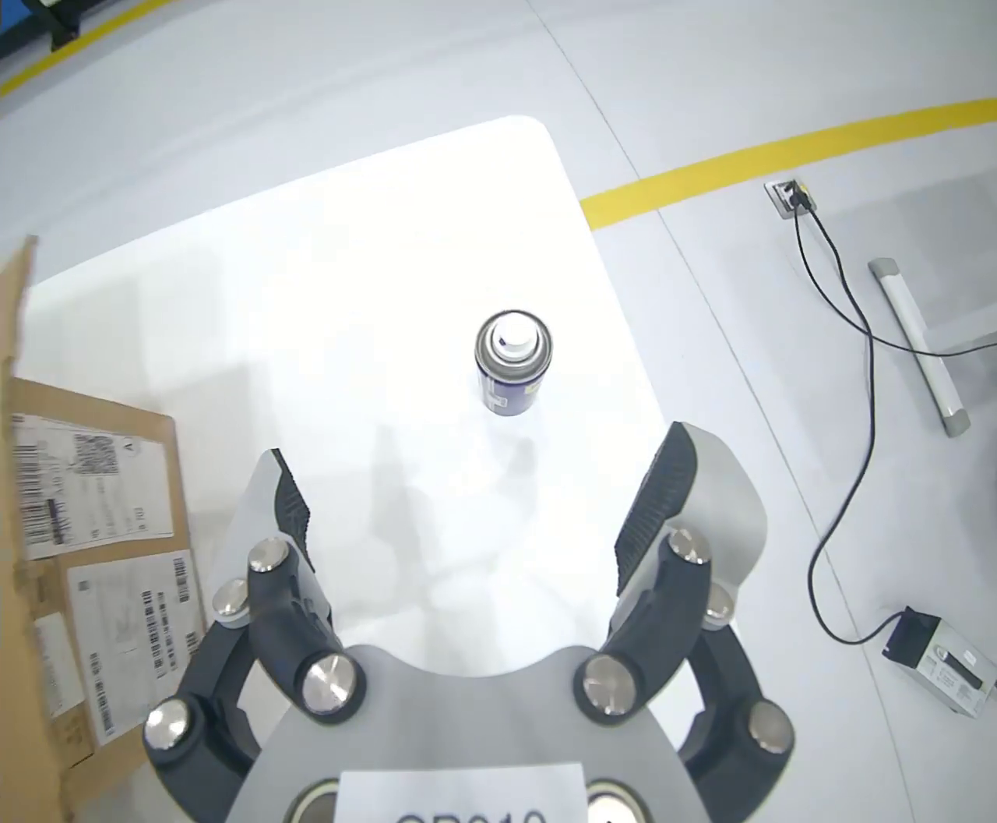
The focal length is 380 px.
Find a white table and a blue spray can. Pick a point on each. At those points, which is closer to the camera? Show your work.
White table: at (311, 310), depth ≈ 31.7 cm
Blue spray can: at (512, 360), depth ≈ 20.1 cm
Compare the depths: 20.1 < 31.7
Answer: blue spray can
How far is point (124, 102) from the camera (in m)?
1.136
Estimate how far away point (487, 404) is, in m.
0.291
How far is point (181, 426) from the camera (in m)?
0.305
